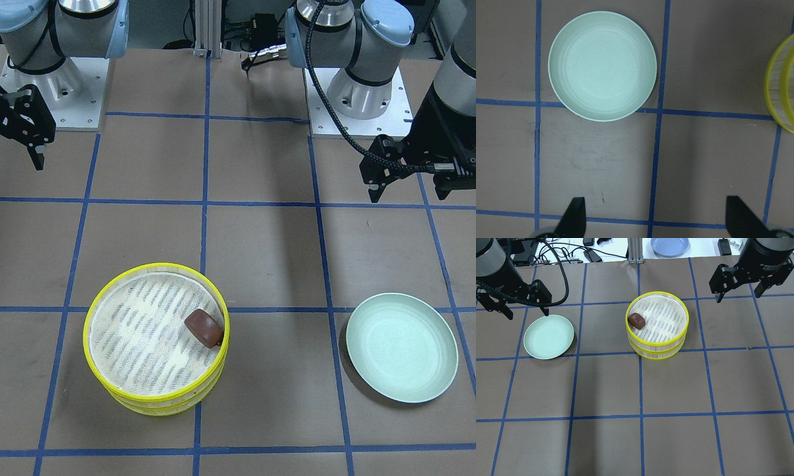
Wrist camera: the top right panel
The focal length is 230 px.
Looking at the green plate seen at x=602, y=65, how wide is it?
about 20.1 centimetres

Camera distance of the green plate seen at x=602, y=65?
about 44.3 centimetres

